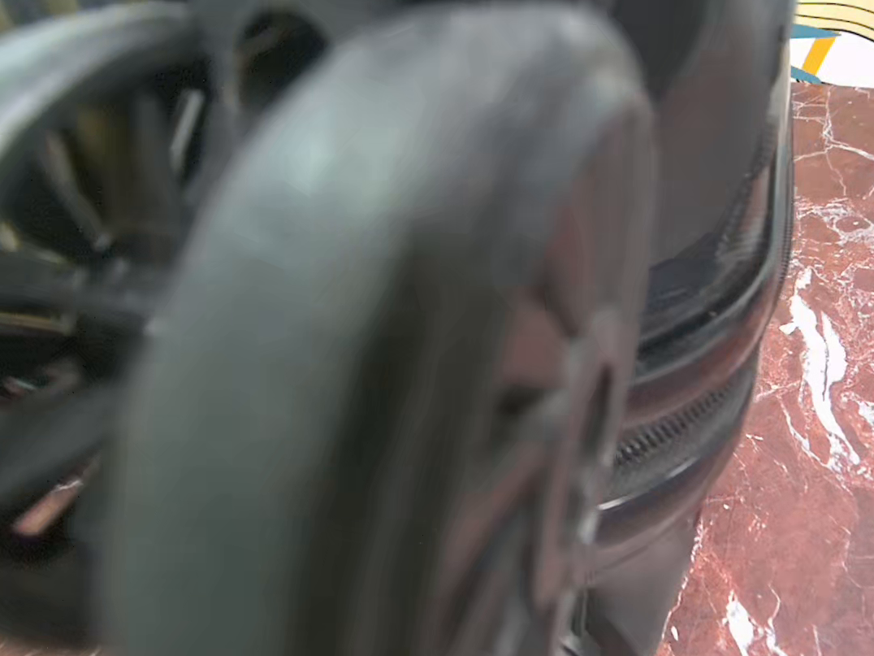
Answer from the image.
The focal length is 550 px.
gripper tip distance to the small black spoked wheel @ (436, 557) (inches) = 2
